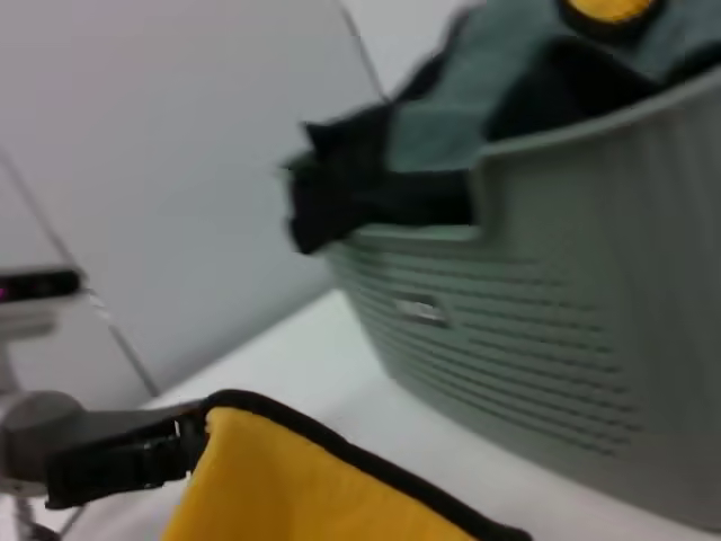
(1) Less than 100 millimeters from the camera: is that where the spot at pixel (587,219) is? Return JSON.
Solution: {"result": false}
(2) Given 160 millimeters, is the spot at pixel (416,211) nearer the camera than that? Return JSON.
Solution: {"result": false}
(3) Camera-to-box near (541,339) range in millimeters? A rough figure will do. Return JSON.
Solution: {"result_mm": 333}
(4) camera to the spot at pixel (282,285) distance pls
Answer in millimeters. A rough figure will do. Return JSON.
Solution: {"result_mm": 858}
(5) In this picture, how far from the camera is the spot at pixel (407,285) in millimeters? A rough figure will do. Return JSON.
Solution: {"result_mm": 396}
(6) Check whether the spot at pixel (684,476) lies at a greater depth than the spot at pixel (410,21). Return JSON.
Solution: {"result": false}
